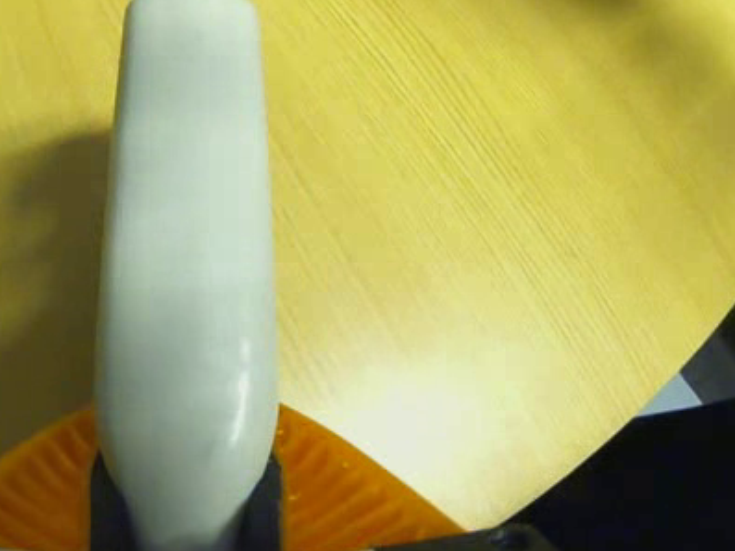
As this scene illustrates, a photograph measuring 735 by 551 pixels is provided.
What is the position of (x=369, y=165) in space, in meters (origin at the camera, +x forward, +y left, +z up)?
(0.235, -0.001, 0.049)

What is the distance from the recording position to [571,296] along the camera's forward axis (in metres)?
0.25

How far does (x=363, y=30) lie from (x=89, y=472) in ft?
0.79

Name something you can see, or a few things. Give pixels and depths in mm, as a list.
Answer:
- broom handle (186, 241): 112 mm

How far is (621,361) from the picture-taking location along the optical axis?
25.5 cm

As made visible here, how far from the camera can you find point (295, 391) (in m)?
0.20

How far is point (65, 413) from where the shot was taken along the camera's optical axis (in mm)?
174

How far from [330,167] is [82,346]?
4.74 inches

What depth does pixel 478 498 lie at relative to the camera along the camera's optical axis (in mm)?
215

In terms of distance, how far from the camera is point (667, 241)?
0.29 m

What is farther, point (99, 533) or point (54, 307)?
point (54, 307)

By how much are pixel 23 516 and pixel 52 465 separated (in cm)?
1.8

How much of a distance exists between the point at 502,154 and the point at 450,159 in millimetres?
29

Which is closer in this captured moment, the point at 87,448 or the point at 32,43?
the point at 87,448

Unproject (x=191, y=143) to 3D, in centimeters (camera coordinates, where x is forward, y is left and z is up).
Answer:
(11.8, 3.7, 3.2)

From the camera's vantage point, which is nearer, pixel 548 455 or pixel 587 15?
pixel 548 455

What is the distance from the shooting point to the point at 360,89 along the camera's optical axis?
0.25 metres

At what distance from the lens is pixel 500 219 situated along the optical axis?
0.25 m
